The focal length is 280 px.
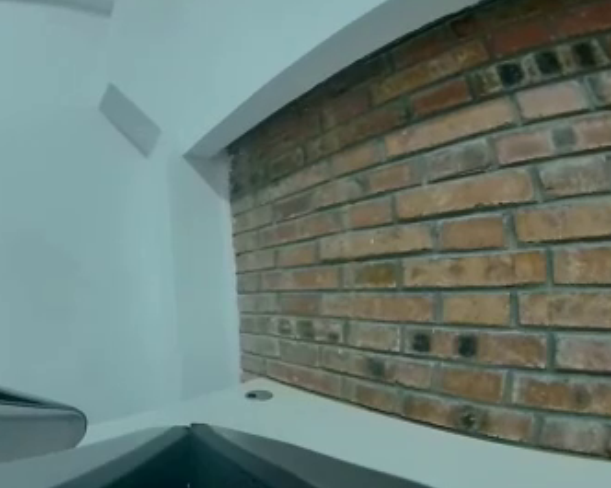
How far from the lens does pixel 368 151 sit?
57.4 cm

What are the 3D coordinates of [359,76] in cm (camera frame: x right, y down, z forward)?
(12.9, -34.2, 58.2)

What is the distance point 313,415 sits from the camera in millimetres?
500

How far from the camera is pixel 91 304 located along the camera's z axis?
56.6cm

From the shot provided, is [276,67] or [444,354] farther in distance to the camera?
[276,67]

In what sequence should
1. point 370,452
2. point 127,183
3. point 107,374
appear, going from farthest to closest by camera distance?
1. point 127,183
2. point 107,374
3. point 370,452

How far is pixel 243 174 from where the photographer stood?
2.617 ft

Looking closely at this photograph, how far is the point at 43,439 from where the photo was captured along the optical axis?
0.077 meters

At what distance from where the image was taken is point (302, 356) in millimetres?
630

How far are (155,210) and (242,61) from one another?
45.3 cm

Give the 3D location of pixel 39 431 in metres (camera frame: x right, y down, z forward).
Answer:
(-0.129, 0.095, 0.076)

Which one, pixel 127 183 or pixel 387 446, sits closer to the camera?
pixel 387 446

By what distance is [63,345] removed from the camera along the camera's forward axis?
487mm

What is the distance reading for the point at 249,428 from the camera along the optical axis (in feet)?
1.417

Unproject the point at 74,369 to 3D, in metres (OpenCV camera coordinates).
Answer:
(-0.576, 0.316, 0.494)

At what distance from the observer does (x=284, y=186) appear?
2.310 ft

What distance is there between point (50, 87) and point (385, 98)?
2.961 ft

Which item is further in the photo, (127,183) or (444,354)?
(127,183)

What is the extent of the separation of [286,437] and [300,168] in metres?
0.564

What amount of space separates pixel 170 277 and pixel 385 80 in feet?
2.173

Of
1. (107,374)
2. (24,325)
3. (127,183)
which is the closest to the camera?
(24,325)

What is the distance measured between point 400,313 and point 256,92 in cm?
51.0

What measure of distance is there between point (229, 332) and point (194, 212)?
0.363m
